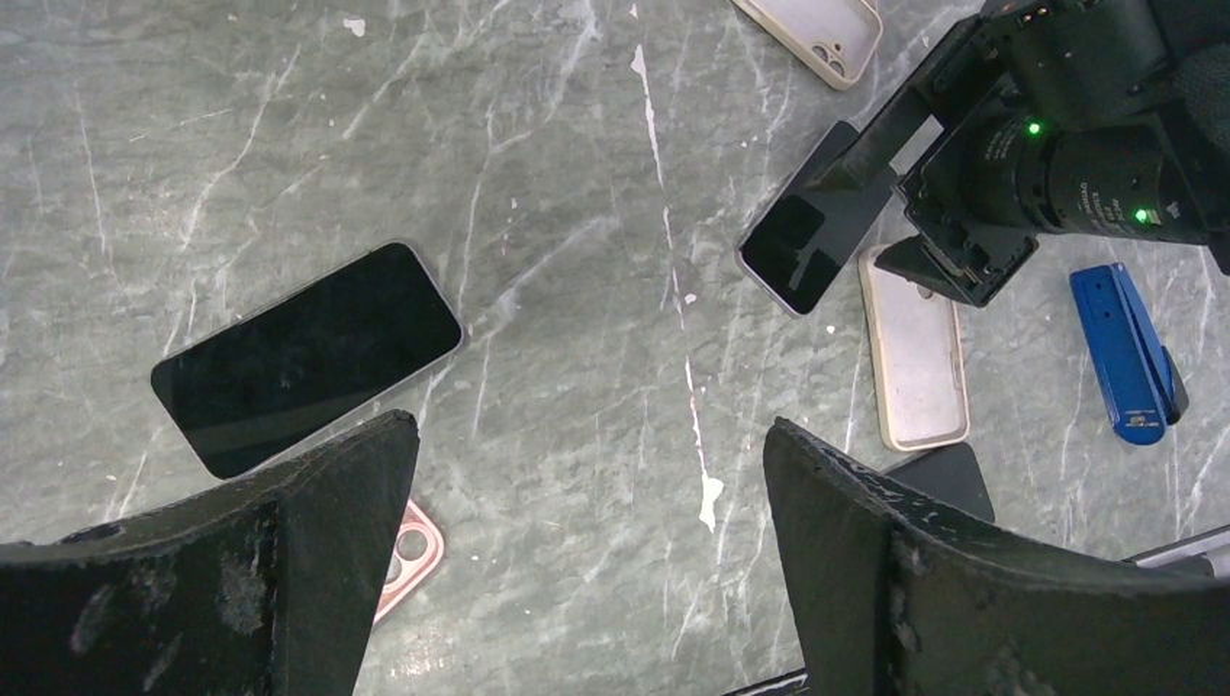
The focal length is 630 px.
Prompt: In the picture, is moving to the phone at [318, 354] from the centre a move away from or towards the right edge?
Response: away from

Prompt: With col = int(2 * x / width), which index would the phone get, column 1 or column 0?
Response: column 0

